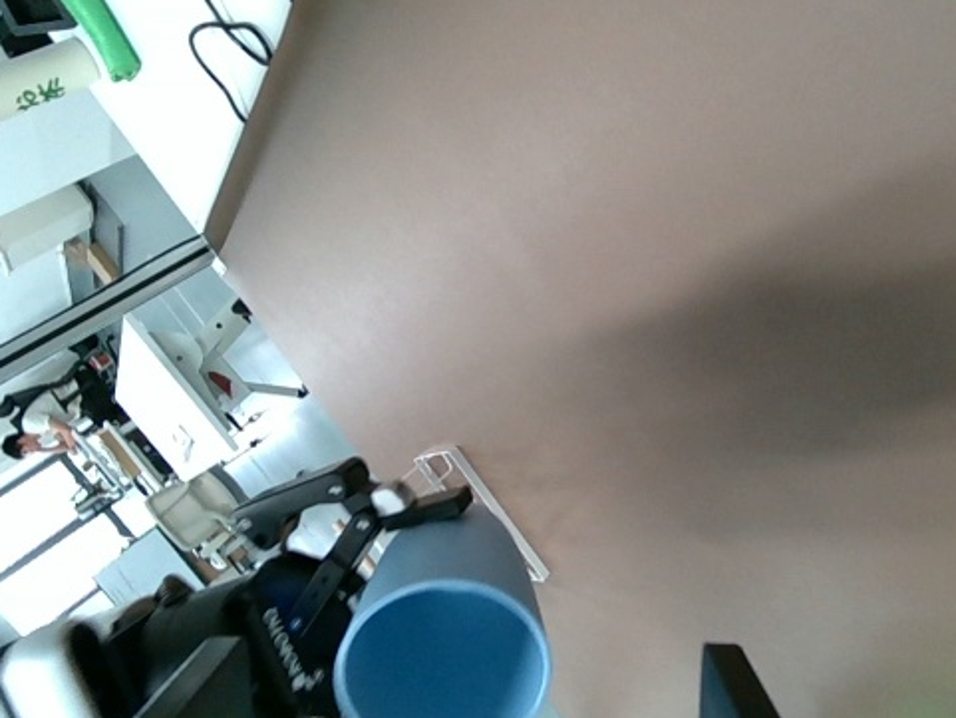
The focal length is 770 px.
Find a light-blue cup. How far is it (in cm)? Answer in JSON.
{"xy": [442, 665], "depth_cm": 33.8}
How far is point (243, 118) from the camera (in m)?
0.88
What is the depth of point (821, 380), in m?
0.51
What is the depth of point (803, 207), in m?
0.44
